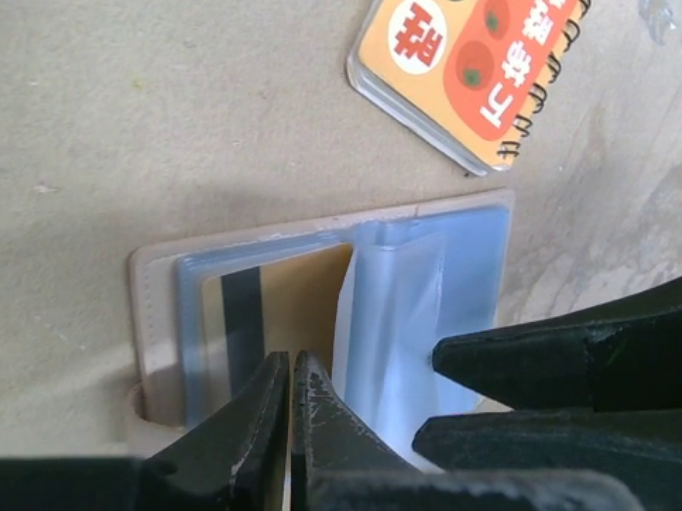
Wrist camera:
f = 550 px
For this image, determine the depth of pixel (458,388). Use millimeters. 235 millimeters
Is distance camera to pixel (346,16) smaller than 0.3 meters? yes
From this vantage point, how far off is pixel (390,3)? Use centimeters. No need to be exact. 16 centimeters
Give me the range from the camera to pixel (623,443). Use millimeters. 134 millimeters
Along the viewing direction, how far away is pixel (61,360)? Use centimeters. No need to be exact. 14 centimeters
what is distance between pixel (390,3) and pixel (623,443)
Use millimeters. 134 millimeters
